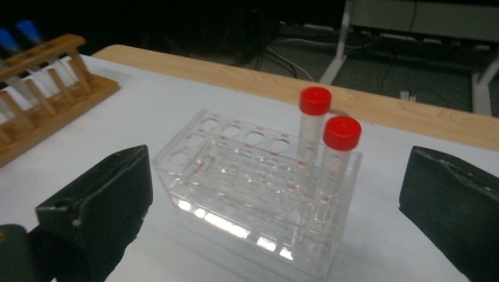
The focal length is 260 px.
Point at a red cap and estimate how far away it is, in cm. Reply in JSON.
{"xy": [315, 95], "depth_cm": 16.8}
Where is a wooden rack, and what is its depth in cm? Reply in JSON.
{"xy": [37, 121], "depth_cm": 35.3}
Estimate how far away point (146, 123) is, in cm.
36.1
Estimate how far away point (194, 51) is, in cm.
161.3
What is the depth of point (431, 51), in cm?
166.2
